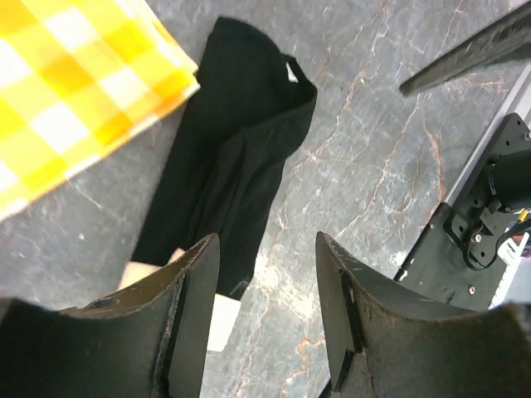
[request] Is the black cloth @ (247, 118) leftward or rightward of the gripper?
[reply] left
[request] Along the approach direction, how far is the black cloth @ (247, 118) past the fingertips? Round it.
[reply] about 13 centimetres
